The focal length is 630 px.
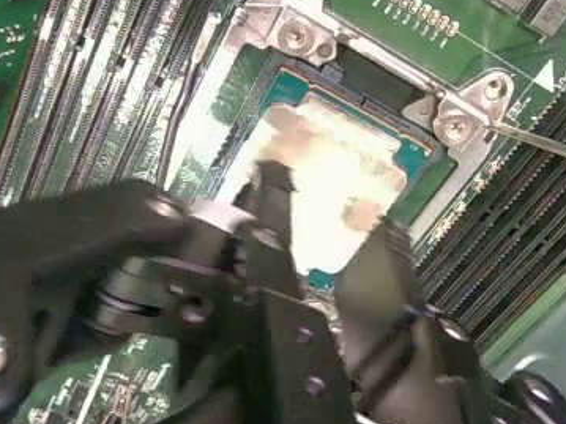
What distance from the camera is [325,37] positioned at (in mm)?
151

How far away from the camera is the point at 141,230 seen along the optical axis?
101mm

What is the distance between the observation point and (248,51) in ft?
0.514

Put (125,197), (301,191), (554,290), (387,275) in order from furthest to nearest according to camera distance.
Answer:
(554,290), (301,191), (387,275), (125,197)

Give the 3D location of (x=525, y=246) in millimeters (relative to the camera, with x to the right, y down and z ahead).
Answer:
(72, 10, 184)

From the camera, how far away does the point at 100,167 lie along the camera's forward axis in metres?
0.173

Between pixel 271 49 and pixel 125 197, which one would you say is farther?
pixel 271 49

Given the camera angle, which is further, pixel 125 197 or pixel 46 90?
pixel 46 90

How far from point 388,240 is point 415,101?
1.47 inches

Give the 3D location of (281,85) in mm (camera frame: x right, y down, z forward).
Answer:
(0, -31, 157)

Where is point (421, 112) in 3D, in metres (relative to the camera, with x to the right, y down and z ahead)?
(0.035, -0.025, 0.163)

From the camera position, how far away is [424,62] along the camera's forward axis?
0.159 meters

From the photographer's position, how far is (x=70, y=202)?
97mm

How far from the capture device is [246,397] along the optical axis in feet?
0.260

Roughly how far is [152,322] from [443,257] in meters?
0.106

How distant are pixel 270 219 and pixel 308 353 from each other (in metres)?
0.049

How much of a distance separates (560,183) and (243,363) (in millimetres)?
121

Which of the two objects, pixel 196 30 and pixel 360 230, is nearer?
pixel 196 30

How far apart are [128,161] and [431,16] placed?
0.283ft

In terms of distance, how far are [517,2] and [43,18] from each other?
11.0 centimetres

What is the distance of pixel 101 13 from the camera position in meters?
0.152

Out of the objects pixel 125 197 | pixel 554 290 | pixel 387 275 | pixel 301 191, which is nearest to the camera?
pixel 125 197

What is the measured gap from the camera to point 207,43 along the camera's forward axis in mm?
156
